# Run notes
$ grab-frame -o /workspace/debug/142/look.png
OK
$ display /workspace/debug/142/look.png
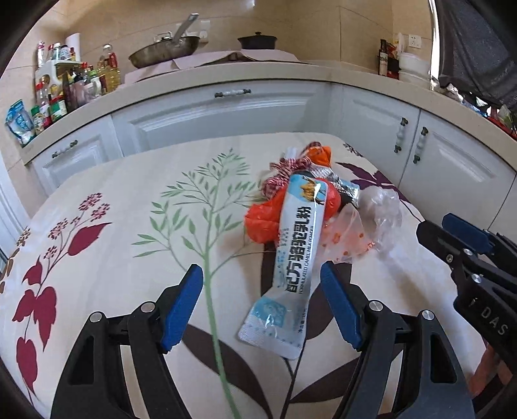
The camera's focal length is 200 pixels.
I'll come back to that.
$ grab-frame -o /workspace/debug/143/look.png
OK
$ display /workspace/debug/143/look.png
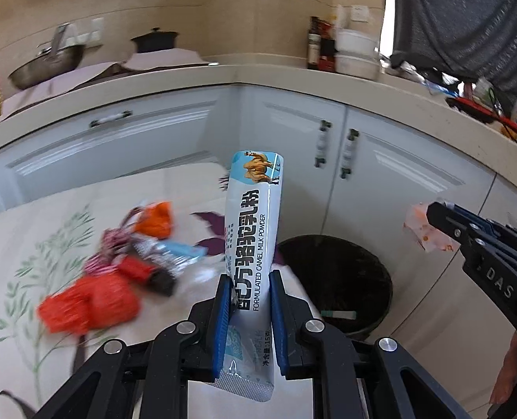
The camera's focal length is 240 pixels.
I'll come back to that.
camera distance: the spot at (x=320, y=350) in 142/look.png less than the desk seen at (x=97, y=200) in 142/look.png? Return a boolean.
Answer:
True
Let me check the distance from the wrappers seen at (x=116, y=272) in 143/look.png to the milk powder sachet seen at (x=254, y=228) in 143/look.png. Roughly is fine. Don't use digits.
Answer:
Fourteen centimetres.
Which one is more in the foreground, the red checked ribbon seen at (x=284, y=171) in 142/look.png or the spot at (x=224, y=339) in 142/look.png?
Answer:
The spot at (x=224, y=339) in 142/look.png.
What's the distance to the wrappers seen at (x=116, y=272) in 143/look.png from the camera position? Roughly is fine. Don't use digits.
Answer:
Seventeen centimetres.
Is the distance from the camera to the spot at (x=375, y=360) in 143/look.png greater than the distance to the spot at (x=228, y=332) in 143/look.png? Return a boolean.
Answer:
False
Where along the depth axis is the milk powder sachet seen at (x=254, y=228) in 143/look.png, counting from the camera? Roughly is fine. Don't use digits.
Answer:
Twelve centimetres.
